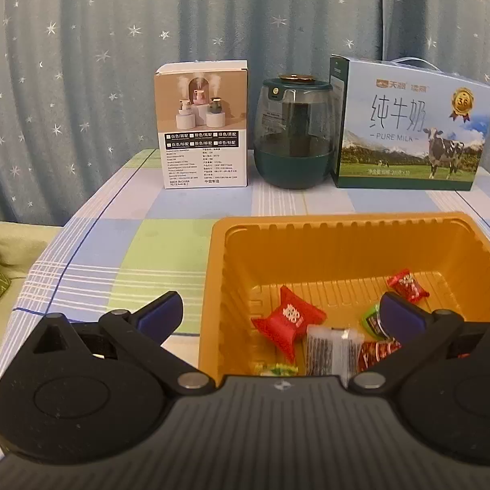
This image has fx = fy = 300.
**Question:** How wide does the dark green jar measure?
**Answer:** 117 mm

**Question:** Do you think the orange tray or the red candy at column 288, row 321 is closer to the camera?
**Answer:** the red candy

